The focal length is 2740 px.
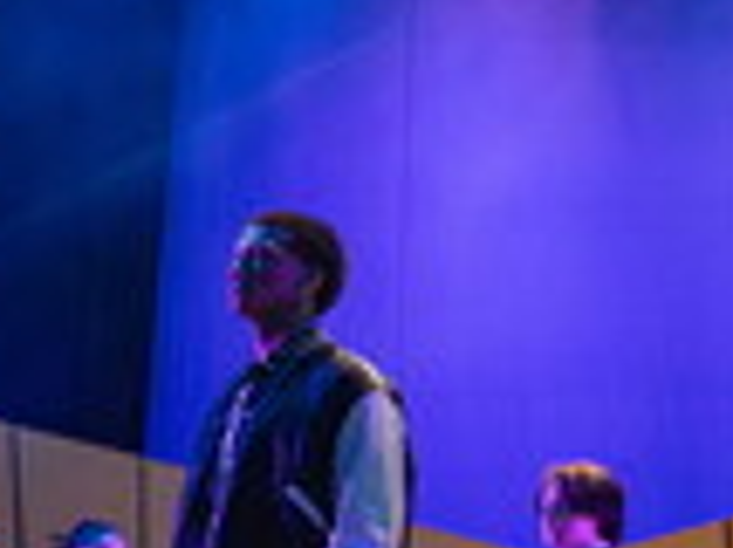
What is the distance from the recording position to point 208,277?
8617mm

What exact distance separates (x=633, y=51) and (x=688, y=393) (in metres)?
1.11

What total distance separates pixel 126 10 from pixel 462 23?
102 cm

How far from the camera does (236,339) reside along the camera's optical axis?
8536 millimetres

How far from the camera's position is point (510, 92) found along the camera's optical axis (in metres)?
8.59

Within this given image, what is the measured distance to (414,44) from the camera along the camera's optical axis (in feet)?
28.5

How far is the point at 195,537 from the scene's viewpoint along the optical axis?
3.76 meters

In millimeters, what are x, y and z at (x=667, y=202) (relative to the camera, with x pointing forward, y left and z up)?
(8387, -920, 221)

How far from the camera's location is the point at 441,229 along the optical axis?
8501 millimetres

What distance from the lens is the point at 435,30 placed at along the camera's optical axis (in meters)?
8.67

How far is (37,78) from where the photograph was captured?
824 centimetres

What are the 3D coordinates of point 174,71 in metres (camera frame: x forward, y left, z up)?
(8.76, 0.57, 0.63)

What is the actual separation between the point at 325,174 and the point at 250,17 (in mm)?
582

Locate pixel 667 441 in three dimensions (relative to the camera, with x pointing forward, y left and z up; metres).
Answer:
(8.18, -0.90, -0.50)

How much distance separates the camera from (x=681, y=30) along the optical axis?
8518 mm
